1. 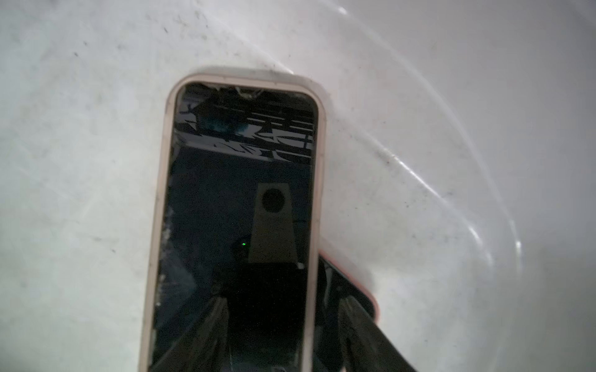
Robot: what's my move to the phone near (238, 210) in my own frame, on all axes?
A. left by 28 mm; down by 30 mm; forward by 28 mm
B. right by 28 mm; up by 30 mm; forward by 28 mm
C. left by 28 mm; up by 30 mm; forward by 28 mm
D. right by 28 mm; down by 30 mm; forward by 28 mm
C.
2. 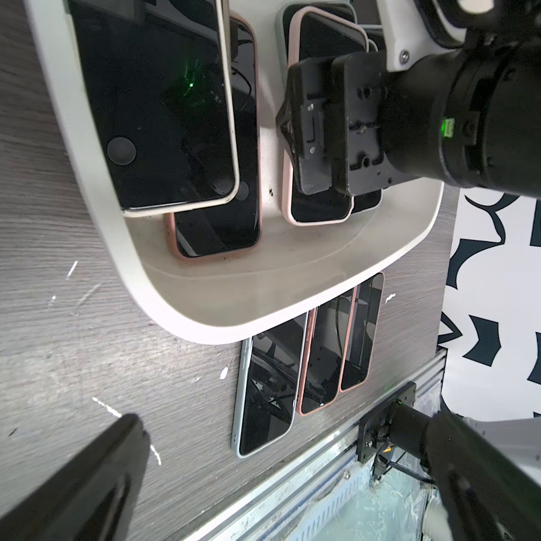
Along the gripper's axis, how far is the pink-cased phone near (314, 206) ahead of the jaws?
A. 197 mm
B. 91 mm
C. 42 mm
A.
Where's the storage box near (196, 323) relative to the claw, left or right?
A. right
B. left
B.
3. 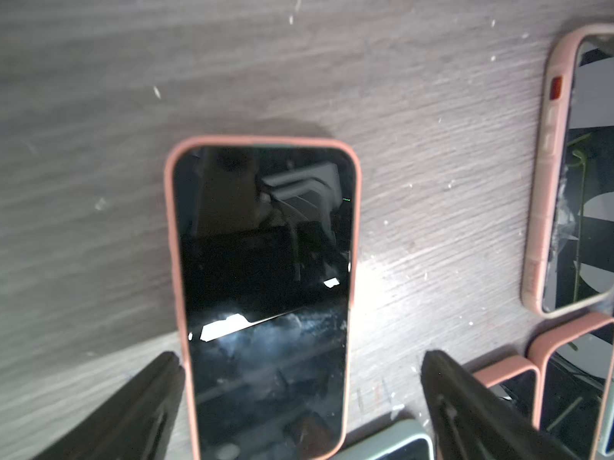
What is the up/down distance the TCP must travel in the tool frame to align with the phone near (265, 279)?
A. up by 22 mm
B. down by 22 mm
A.
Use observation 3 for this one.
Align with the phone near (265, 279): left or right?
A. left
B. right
A.
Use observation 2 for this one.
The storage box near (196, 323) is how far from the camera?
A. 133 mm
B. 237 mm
A.
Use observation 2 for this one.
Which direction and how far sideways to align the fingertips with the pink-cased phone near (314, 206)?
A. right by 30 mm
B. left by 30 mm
A.
